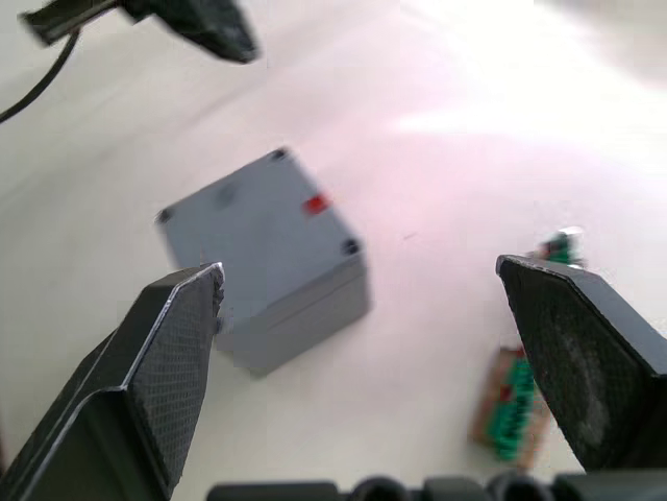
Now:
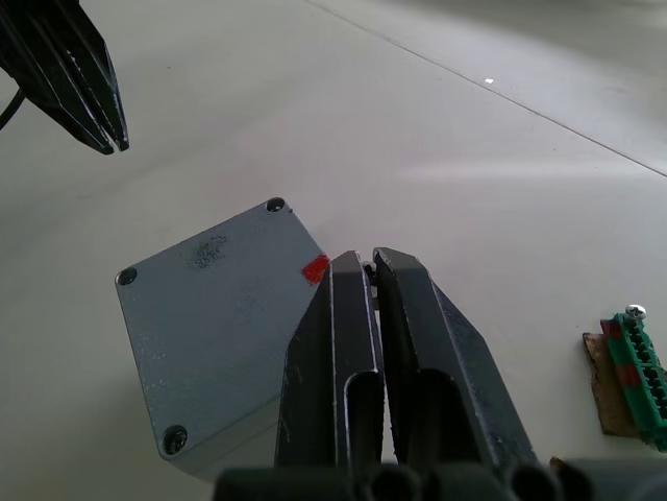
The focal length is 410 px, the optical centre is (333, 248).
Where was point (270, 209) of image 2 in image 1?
[273, 159]
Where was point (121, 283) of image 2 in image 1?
[161, 220]
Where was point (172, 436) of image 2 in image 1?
[212, 324]
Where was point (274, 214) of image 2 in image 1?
[276, 164]
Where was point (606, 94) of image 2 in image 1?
[572, 44]
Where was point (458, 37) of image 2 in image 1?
out of view
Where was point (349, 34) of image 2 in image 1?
out of view
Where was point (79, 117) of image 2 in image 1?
moved
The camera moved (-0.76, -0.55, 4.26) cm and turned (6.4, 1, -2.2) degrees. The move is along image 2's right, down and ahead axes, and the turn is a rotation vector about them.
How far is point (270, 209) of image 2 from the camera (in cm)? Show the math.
Same point in image 1: (273, 159)
Lens distortion: small
Corrected for the turn = (273, 159) rotated by (-6.4, -1, 2.2) degrees = (269, 204)
Parallax in y = 204 - 209 = -5 px, too small to triangulate
Depth ≈ 15.6 cm
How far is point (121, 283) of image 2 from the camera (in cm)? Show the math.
Same point in image 1: (161, 220)
Lens distortion: small
Corrected for the turn = (161, 220) rotated by (-6.4, -1, 2.2) degrees = (153, 259)
Parallax in x = 153 - 121 = 32 px
Pixels from centre = 153 - 333 = -180 px
Depth = (focal length × move right - pixels from centre × move ahead) / parallax = (410 × (-0.76) - (-180) × 4.26) / 32 = (-311.6 - (-766.8)) / 32 = 455.2 / 32 = 14.2 cm
